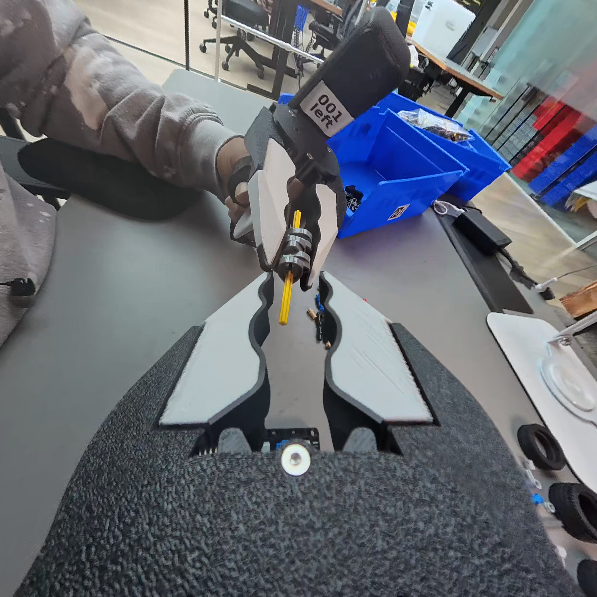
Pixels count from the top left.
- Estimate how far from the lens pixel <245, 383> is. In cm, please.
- I'd estimate 7.2 centimetres.
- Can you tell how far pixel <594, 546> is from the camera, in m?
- About 0.233 metres from the camera.
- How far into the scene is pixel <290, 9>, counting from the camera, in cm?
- The depth is 204.2 centimetres.
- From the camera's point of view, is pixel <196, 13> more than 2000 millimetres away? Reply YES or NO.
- YES
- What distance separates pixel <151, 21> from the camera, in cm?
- About 262.0 centimetres.
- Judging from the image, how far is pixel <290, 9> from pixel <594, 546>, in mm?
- Looks like 3177 millimetres.
